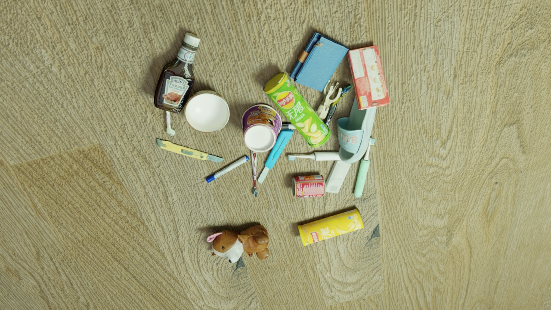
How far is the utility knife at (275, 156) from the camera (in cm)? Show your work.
Edges: (288, 129), (259, 183)
Physical span across the view ≈ 18.1 cm
Span in the image = √((288 − 259)² + (183 − 129)²) = 61 px
Focal length ≈ 390 px
Depth = focal length × physical span / span in the image = 390 × 18.1 / 61 = 115.7 cm
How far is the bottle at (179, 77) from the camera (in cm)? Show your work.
Edges: (192, 33), (165, 111)
Physical span across the view ≈ 19.8 cm
Span in the image = √((192 − 165)² + (111 − 33)²) = 83 px
Depth = focal length × physical span / span in the image = 390 × 19.8 / 83 = 93.0 cm
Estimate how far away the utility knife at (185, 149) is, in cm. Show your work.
Edges: (156, 141), (221, 161)
Physical span across the view ≈ 19.3 cm
Span in the image = √((221 − 156)² + (161 − 141)²) = 68 px
Depth = focal length × physical span / span in the image = 390 × 19.3 / 68 = 110.7 cm
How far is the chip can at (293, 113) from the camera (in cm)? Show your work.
Edges: (271, 78), (325, 142)
Physical span across the view ≈ 22.0 cm
Span in the image = √((325 − 271)² + (142 − 78)²) = 84 px
Depth = focal length × physical span / span in the image = 390 × 22.0 / 84 = 102.1 cm
